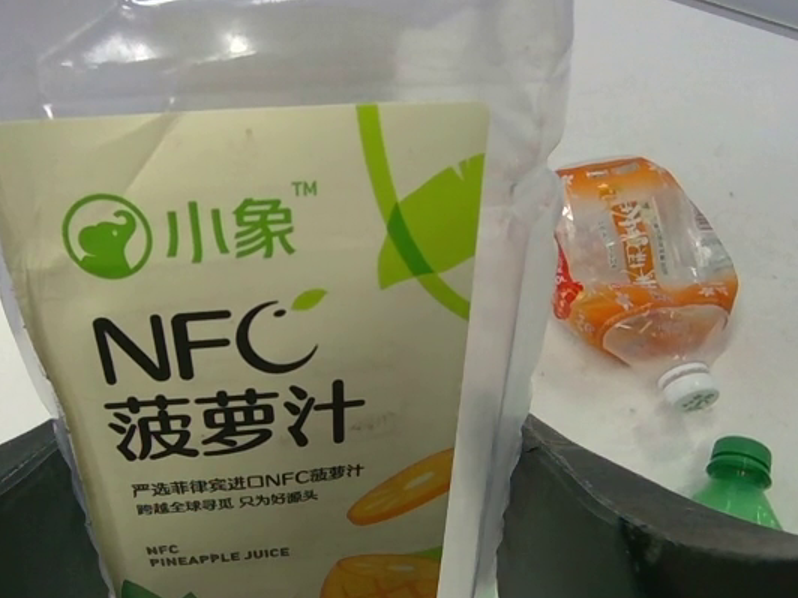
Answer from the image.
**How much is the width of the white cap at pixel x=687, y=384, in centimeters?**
2.8 centimeters

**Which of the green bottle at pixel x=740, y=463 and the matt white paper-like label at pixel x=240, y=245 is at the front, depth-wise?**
The matt white paper-like label

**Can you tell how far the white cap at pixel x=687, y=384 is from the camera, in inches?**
15.5 inches

